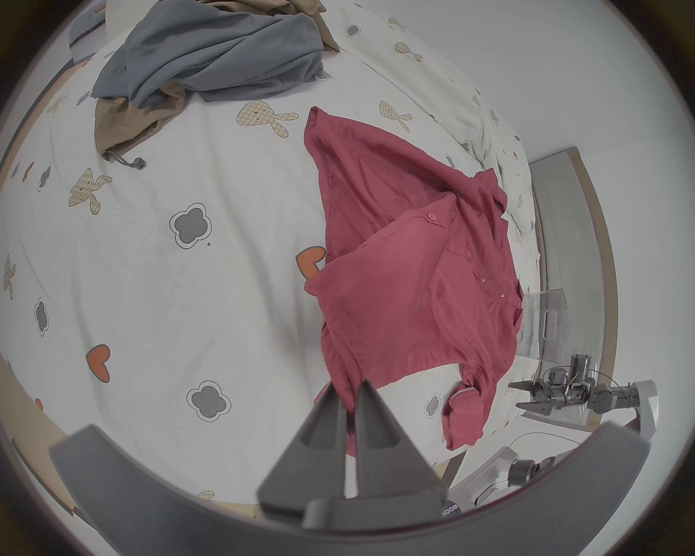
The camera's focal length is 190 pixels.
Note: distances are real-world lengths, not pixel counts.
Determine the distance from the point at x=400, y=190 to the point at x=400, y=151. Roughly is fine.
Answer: Roughly 61 millimeters.
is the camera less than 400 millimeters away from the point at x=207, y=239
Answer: Yes.
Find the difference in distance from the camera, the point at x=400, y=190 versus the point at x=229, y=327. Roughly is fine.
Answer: Roughly 105 millimeters.
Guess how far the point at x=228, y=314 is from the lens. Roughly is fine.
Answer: Roughly 165 millimeters.
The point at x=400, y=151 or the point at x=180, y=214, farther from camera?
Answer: The point at x=400, y=151.
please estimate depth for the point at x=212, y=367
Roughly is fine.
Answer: Roughly 153 millimeters.
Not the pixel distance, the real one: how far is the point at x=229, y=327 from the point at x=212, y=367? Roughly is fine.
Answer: Roughly 47 millimeters.
